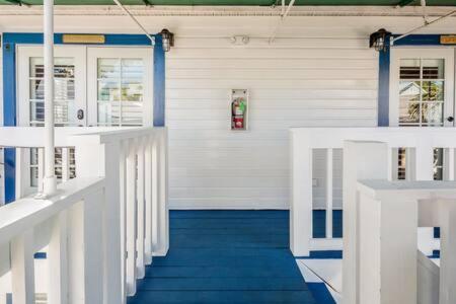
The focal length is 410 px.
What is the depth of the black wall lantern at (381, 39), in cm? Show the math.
Edge pixels: (380, 28), (380, 51)
True size ≈ 29.1 cm
Apparent size = 51 - 28 = 23 px
Depth = focal length * true size / apparent size = 410 * 29.1 / 23 = 518.7 cm
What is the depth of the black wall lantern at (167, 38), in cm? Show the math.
Edge pixels: (164, 28), (169, 50)
True size ≈ 29.4 cm
Apparent size = sqrt((169 - 164)^2 + (50 - 28)^2) = 23 px
Depth = focal length * true size / apparent size = 410 * 29.4 / 23 = 524.1 cm
